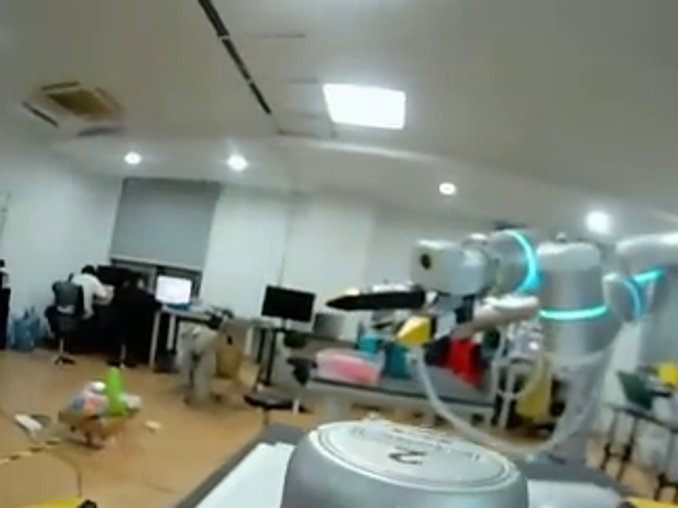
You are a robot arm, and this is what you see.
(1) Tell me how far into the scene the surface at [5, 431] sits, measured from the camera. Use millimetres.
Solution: Approximately 1904 millimetres.
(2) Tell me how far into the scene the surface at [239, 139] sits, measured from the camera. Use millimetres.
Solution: Approximately 4285 millimetres.
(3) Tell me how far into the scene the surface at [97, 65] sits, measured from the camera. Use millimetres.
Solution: Approximately 2936 millimetres.
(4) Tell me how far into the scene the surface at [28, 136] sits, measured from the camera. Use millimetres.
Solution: Approximately 4050 millimetres.
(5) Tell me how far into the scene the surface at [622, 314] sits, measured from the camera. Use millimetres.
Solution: Approximately 595 millimetres.
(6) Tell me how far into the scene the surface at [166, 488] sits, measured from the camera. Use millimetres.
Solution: Approximately 1872 millimetres.
